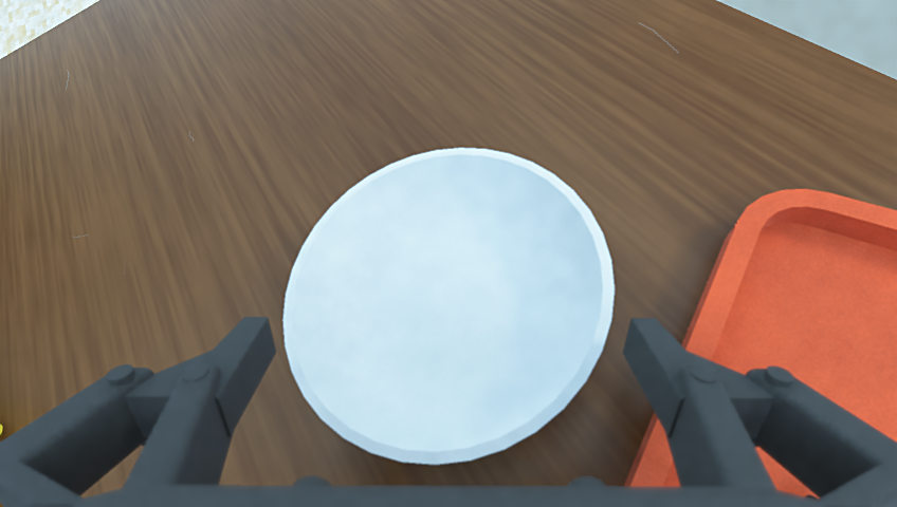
nearer jaws pixel 506,107 vs the bowl at 449,305 ... bowl at 449,305
pixel 188,340 offset from gripper (L/R) (mm) ... 108 to the left
Cam-frame fingertip up/down to face pixel 188,340 ... down
pixel 836,273 left/right from fingers (mm) ... 118 to the right
pixel 836,273 up/down from approach axis (gripper frame) (mm) ... 3 up
tool tip to pixel 188,340 along axis (mm) ... 53
